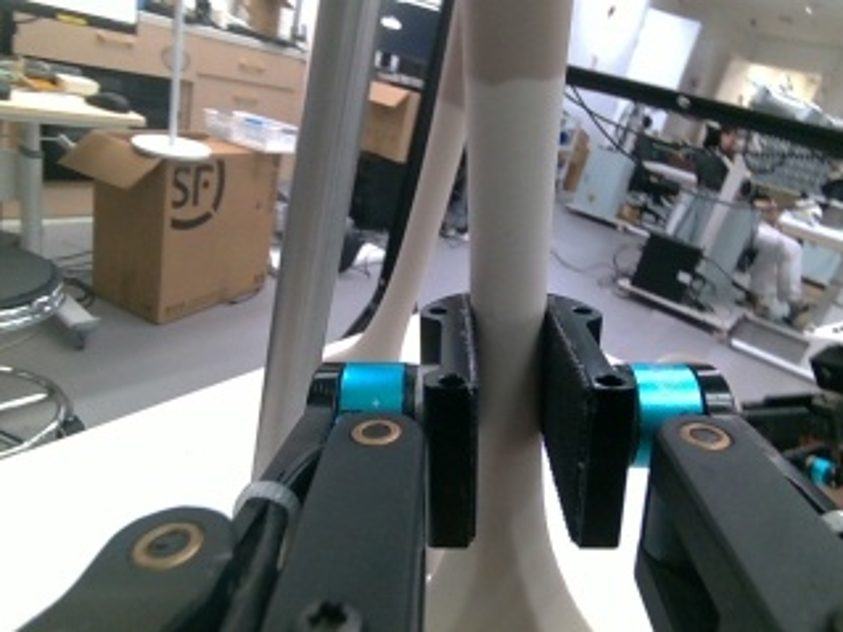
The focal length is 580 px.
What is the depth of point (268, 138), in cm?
194.2
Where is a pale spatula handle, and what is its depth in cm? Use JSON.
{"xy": [516, 239], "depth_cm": 8.9}
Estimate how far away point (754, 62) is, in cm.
462.9
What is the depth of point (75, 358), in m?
1.554
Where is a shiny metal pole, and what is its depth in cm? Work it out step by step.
Pixel: (321, 226)
Edge pixels: (283, 235), (341, 244)
Size in the image = √((341 − 283)² + (244 − 235)²) = 59 px
Actual size ≈ 1.8 cm
Distance = focal length × actual size / size in the image = 580 × 1.8 / 59 = 17.7 cm
